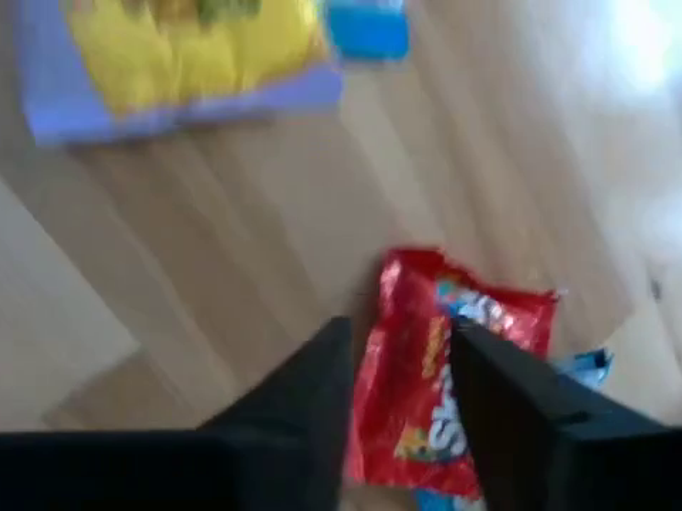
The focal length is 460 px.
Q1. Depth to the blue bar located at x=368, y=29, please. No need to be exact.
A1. 137 mm

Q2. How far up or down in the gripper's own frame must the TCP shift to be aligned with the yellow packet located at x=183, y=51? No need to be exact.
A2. Up by 63 mm

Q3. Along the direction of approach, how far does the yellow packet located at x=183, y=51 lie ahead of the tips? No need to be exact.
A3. 27 mm

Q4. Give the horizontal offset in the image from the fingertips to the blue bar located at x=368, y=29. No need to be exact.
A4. Left by 9 mm

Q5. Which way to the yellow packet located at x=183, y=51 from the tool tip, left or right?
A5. Left

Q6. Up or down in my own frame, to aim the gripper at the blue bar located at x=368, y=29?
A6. Up

